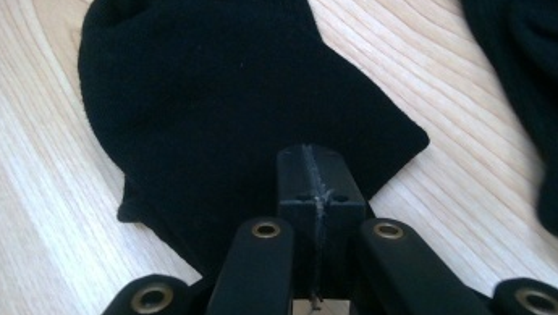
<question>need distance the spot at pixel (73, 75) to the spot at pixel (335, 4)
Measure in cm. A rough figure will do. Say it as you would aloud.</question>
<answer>Eleven centimetres</answer>
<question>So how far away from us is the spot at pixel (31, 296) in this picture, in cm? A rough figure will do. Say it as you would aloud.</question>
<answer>Ten centimetres</answer>
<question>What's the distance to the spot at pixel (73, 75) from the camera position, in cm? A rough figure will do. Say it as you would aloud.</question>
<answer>Thirteen centimetres</answer>
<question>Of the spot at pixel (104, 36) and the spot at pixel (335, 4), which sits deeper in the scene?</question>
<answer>The spot at pixel (335, 4)</answer>
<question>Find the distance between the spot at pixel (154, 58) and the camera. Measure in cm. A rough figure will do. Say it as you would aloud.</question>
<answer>Twelve centimetres</answer>
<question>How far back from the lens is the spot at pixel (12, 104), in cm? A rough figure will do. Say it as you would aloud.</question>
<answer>Thirteen centimetres</answer>
